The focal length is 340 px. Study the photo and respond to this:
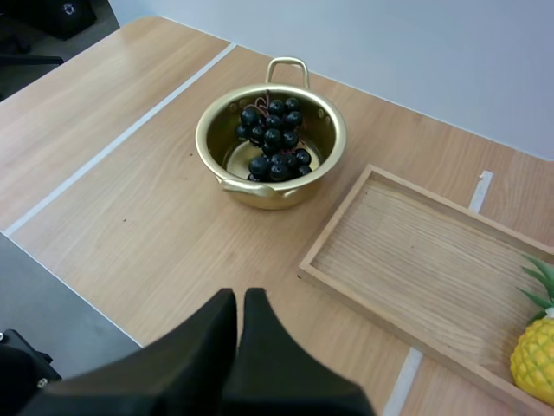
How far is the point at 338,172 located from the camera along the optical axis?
428mm

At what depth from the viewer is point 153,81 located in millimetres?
537

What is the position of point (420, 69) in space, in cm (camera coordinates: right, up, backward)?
(18.6, 18.7, -44.0)

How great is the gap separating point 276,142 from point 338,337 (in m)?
0.216

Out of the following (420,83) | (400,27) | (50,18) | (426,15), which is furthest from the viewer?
(50,18)

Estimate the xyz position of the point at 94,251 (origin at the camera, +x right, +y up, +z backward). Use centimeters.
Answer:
(-20.6, -4.5, -37.3)

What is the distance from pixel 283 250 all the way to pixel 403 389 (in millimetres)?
172

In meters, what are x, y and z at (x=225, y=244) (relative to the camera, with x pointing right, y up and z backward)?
(-0.060, -0.037, -0.374)

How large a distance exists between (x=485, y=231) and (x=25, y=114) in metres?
0.644

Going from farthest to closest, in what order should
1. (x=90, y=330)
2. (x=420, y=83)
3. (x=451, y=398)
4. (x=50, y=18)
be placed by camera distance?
(x=50, y=18), (x=90, y=330), (x=420, y=83), (x=451, y=398)

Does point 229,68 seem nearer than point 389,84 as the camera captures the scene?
No

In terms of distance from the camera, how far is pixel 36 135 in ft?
1.558

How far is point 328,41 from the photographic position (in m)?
0.485

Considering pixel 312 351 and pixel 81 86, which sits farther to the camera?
pixel 81 86

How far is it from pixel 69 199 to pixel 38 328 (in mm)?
923

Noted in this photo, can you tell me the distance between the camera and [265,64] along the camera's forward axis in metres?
0.553

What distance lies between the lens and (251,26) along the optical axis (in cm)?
54.3

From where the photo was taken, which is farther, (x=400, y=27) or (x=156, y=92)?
(x=156, y=92)

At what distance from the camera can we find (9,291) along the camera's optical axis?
1.138 metres

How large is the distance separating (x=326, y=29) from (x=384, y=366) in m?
0.435

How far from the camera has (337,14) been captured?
44.7cm

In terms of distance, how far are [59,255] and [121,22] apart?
59.3 cm

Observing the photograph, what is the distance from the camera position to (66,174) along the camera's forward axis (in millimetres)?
434
